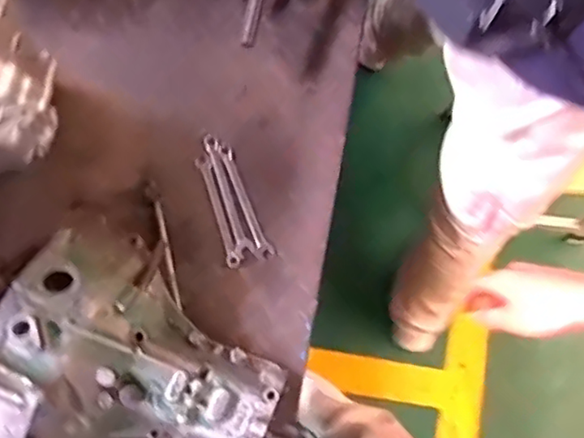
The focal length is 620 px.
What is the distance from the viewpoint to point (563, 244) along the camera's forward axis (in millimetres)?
1464

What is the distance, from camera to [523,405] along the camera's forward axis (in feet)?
4.54

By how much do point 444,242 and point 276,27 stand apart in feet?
1.52

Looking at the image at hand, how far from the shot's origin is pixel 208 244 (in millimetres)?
807

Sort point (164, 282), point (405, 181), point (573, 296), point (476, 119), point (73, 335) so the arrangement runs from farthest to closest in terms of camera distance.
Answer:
point (405, 181) > point (476, 119) > point (164, 282) > point (73, 335) > point (573, 296)

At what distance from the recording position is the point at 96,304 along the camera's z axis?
65.3 centimetres

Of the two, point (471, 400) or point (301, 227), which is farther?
point (471, 400)

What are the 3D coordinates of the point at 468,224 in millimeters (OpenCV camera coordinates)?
(287, 9, 1011)

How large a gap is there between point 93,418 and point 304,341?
10.10 inches

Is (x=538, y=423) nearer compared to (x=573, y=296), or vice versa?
(x=573, y=296)

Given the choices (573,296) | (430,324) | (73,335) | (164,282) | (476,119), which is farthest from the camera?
(430,324)

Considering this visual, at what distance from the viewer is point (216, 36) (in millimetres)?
869

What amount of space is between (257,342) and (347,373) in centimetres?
66.4

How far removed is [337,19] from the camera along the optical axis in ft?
2.92

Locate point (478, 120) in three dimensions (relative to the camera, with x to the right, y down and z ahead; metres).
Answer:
(0.261, -0.138, 0.871)

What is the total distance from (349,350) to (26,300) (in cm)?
91.6

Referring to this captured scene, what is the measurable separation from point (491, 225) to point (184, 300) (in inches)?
20.13

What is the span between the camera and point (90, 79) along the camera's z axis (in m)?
0.84

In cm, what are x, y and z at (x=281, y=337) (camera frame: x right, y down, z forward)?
(-1.3, 14.8, 77.2)

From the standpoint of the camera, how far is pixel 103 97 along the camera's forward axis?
2.755 feet

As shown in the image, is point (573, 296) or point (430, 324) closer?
point (573, 296)

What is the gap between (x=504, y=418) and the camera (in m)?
1.38

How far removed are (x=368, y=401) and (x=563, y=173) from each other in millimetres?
723
